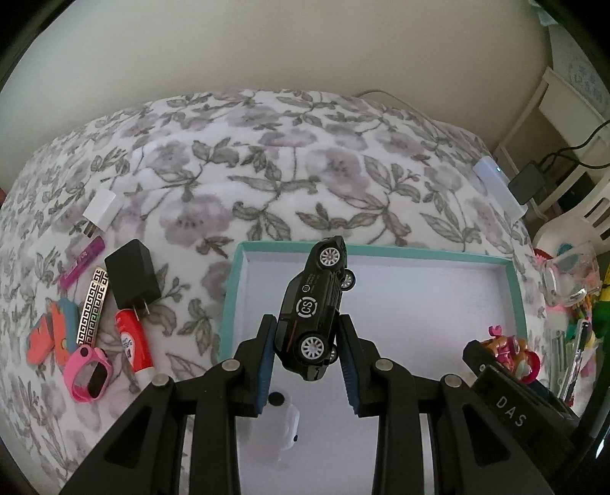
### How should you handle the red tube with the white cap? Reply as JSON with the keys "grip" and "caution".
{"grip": "gently around the middle of the body", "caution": "avoid squeezing hard, in case it is soft and its contents leak"}

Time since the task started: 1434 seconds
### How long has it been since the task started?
It has been 1434 seconds since the task started.

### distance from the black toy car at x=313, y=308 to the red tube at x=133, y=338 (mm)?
Looks like 151 millimeters.

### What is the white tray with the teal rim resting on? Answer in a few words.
A floral-patterned cloth

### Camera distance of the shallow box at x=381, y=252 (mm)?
188 millimeters.

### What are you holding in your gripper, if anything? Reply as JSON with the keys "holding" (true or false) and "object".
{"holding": true, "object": "black toy car"}

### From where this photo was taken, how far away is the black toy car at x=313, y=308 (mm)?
105 millimeters.

